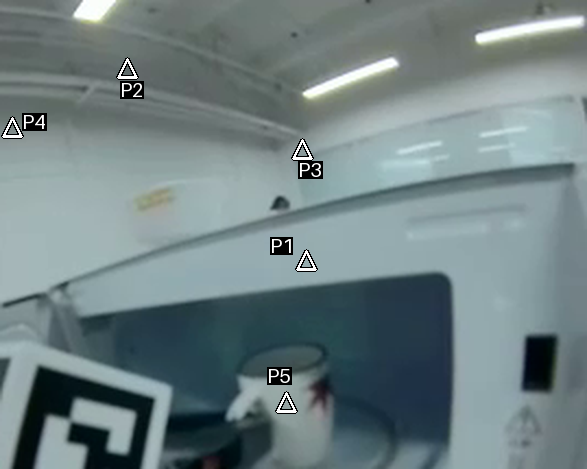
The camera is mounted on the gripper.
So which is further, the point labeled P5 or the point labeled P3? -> The point labeled P3.
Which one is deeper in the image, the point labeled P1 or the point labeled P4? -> The point labeled P4.
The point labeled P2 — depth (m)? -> 3.3 m.
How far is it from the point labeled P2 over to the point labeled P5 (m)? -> 4.0 m.
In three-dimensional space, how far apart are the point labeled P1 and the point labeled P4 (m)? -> 3.6 m.
